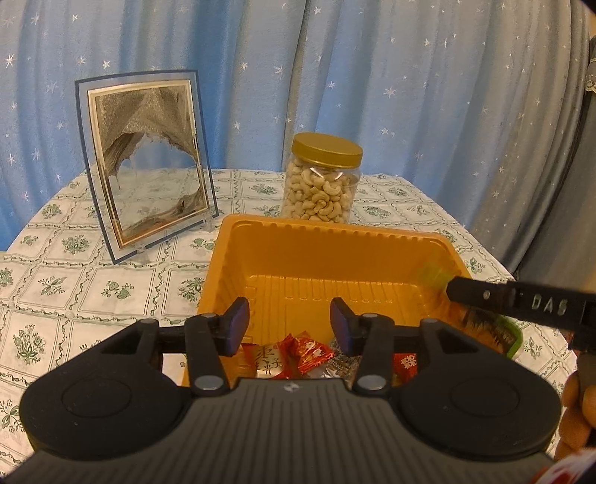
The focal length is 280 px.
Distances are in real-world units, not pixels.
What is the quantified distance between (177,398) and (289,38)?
0.60 metres

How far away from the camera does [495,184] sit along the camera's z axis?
0.93 metres

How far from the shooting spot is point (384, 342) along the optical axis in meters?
0.08

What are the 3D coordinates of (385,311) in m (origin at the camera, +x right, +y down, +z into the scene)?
(0.108, 0.086, 0.297)

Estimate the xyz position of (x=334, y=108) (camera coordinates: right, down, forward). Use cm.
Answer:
(10.7, -31.6, 63.3)

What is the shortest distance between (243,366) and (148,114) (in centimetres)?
29.7

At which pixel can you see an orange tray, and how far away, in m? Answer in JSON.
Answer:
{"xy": [328, 242], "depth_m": 0.304}

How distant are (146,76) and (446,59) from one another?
772mm

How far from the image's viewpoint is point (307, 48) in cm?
48.5

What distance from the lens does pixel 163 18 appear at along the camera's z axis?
1.296 ft

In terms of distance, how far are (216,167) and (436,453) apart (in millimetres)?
636

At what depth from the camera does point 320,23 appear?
45.6 centimetres

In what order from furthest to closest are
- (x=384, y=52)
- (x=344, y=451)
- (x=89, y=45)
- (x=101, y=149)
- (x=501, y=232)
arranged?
(x=501, y=232) → (x=384, y=52) → (x=89, y=45) → (x=101, y=149) → (x=344, y=451)

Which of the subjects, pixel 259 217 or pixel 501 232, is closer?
pixel 259 217

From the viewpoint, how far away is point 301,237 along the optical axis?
30.1cm

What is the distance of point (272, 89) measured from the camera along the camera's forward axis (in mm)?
516

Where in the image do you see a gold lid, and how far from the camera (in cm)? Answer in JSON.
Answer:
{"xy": [327, 149], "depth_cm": 32.4}

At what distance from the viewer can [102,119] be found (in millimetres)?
237

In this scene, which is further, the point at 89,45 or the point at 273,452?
the point at 89,45

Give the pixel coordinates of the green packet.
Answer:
(495, 331)
